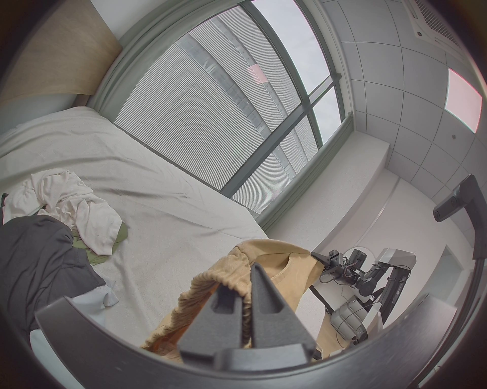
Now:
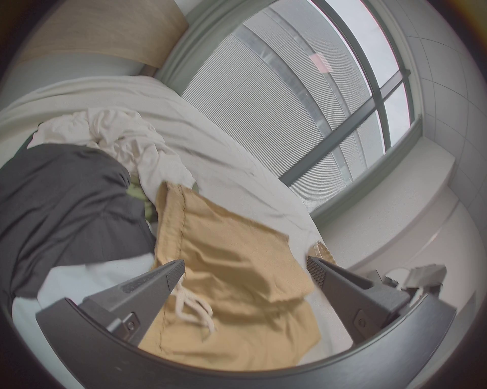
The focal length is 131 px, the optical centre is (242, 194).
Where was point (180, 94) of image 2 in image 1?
[113, 120]
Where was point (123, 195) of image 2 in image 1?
[71, 249]
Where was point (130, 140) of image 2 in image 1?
[66, 201]
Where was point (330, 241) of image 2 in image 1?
[281, 239]
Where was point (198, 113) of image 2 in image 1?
[130, 141]
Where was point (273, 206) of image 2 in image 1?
[206, 224]
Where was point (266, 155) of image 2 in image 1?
[204, 171]
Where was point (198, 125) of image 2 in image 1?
[128, 158]
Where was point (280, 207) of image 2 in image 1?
[216, 223]
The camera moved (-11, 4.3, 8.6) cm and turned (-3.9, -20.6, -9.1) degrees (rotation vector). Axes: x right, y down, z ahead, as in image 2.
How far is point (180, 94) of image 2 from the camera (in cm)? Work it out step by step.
Match in image 1: (113, 120)
Lens distortion: too large to triangulate
Depth ≈ 79.5 cm
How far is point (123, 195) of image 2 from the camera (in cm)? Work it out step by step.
Match in image 1: (71, 249)
Lens distortion: too large to triangulate
Depth ≈ 14.1 cm
